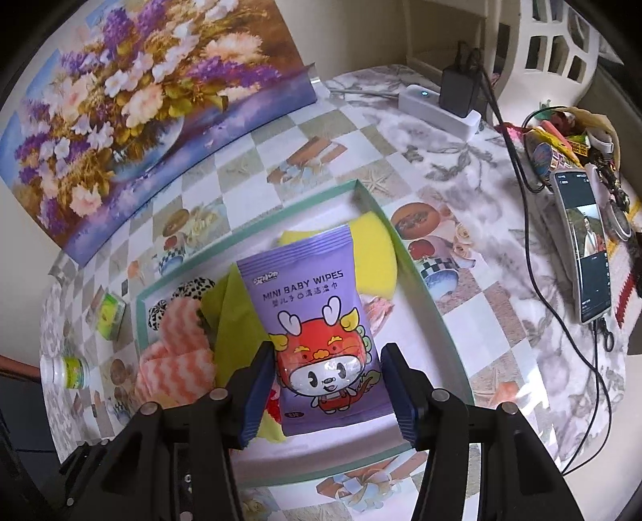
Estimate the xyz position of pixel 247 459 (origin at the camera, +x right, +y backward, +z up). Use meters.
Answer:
(-0.076, -0.186, -0.174)

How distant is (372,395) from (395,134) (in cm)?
30.0

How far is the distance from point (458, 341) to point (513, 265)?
10.0cm

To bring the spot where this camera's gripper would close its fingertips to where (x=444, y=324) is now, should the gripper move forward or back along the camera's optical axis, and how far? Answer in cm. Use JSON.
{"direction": "forward", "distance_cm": 3.8}

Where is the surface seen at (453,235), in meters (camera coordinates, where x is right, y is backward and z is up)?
(0.125, -0.215, 0.046)

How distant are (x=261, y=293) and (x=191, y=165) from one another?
1.125 ft

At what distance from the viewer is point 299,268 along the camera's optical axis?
0.120m

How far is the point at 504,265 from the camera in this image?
0.195 metres

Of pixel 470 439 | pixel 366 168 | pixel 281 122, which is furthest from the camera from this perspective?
pixel 281 122

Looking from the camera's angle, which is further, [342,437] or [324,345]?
[342,437]

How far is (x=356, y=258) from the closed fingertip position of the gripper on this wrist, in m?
0.088

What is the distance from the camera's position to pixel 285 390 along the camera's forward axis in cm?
10.6

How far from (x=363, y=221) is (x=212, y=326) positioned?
167 millimetres

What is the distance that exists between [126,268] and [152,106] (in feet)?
0.849

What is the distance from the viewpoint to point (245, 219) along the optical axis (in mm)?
269

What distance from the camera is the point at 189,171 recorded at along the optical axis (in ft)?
1.080

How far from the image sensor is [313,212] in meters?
0.241

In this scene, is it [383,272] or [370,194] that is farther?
[370,194]

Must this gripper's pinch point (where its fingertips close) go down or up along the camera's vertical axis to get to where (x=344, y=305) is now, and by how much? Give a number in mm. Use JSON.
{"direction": "up", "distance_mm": 26}

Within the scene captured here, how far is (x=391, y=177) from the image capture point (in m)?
0.249

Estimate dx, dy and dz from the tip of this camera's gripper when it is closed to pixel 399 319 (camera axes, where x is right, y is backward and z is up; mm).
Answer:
(62, -72, 5)

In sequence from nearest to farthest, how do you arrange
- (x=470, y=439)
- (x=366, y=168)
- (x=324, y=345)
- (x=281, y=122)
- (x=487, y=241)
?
1. (x=470, y=439)
2. (x=324, y=345)
3. (x=487, y=241)
4. (x=366, y=168)
5. (x=281, y=122)

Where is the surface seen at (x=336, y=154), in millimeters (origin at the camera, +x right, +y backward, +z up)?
(13, -273, 156)

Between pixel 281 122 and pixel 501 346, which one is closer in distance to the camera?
pixel 501 346

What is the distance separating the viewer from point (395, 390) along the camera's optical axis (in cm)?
8.9

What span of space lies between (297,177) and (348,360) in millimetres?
234

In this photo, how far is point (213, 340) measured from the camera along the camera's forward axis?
0.710 ft
